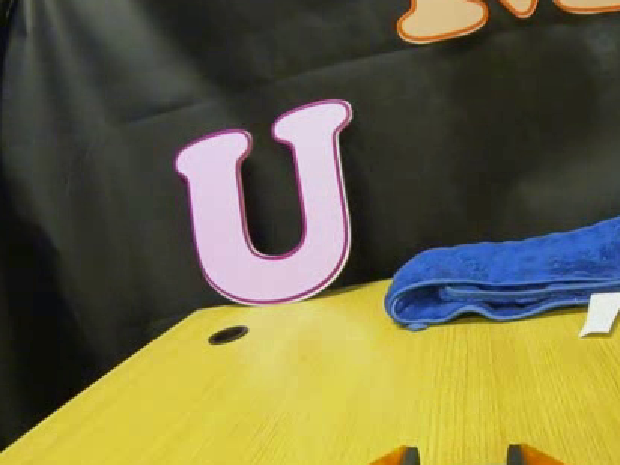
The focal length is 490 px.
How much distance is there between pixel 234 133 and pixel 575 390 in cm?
64.4

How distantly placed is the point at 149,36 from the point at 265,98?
0.28 m

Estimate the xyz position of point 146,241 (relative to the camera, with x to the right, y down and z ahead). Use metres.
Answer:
(-0.291, 0.016, 0.815)

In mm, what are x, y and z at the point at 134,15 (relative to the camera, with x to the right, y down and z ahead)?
(-356, -435, 767)

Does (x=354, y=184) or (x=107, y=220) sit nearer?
(x=354, y=184)

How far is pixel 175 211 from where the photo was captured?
2.624 feet

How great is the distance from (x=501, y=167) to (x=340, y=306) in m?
0.29

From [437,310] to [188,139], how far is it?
1.727 feet

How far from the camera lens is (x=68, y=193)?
2.541 ft

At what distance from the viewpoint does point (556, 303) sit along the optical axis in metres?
0.39

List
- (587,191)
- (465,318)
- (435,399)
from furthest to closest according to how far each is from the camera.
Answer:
(587,191) > (465,318) > (435,399)

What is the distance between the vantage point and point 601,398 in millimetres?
238

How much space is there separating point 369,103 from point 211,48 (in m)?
0.30

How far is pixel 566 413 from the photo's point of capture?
0.24 meters

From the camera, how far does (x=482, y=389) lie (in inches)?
11.93

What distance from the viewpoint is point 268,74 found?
698 mm

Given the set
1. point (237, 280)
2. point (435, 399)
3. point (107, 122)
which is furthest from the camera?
point (107, 122)

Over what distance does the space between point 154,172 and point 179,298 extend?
0.24 meters

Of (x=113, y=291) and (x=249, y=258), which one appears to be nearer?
(x=249, y=258)

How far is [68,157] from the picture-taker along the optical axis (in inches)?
30.72

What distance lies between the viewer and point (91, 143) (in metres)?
0.81

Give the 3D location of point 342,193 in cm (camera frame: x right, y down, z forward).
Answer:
(4.4, -6.1, 66.7)
